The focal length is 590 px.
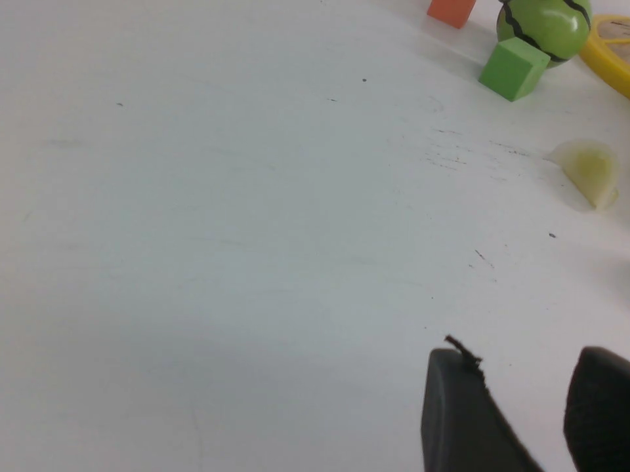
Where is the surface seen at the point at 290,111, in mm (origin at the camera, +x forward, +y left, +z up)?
(386, 16, 81)

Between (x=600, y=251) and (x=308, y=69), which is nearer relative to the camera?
(x=600, y=251)

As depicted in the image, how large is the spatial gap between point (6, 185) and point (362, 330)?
17.6 cm

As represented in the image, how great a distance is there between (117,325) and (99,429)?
45 millimetres

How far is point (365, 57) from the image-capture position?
0.479 m

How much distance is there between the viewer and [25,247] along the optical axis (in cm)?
24.7

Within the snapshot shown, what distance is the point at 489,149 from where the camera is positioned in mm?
423

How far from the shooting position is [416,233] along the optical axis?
32.9 centimetres

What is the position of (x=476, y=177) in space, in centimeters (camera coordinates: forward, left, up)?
(39.0, -10.4, 3.8)

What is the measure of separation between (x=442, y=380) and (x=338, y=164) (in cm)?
26.4

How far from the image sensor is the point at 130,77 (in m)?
0.365

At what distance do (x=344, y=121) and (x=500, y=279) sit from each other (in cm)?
14.9

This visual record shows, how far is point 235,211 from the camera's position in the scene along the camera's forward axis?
300 mm

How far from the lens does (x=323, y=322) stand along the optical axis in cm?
26.2

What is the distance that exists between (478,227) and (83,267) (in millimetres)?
219

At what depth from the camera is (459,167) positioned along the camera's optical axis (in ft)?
1.291

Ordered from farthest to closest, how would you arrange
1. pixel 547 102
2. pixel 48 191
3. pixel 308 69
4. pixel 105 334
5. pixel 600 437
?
pixel 547 102 > pixel 308 69 > pixel 48 191 > pixel 105 334 > pixel 600 437

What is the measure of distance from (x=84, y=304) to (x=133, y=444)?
2.51 inches

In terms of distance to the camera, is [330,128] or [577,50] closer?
[330,128]

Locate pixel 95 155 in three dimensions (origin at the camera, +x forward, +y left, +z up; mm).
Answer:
(302, 113, 41)

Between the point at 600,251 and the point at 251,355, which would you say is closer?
the point at 251,355

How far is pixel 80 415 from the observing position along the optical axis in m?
0.200

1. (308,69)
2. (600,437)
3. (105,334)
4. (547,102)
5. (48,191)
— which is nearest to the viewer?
(600,437)
